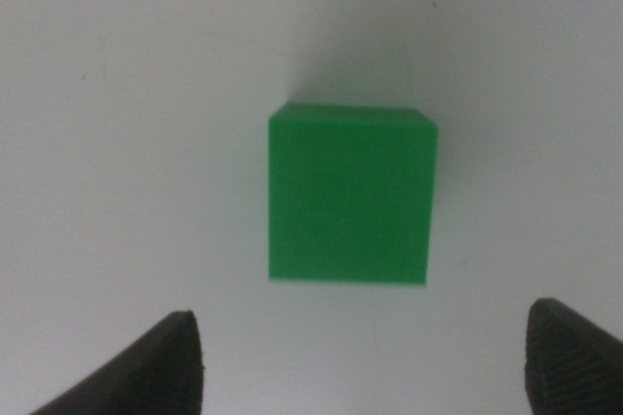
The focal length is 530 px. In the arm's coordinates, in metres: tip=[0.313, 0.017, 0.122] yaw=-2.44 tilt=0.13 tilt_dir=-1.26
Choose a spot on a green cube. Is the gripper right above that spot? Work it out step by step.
Green cube: pixel (352, 153)
Where the gripper would land: (356, 282)
Offset right in the image ≈ 0.000 m
Offset up in the image ≈ 0.038 m
Image right, in the arm's axes = (cos(yaw), sin(yaw)) = (cos(-2.44), sin(-2.44)) = (-0.764, -0.645)
Image up, in the arm's axes = (-sin(yaw), cos(yaw)) = (0.645, -0.764)
Move = offset right × image right + offset up × image up = 0.000 × (-0.764, -0.645) + 0.038 × (0.645, -0.764) = (0.025, -0.029) m
Goal = tip + move = (0.313, 0.017) + (0.025, -0.029) = (0.338, -0.012) m
Length of the move = √(0.025² + (-0.029)²) = 0.038 m
Lined up (within 0.02 m)? 0.038 ≥ 0.02, so no
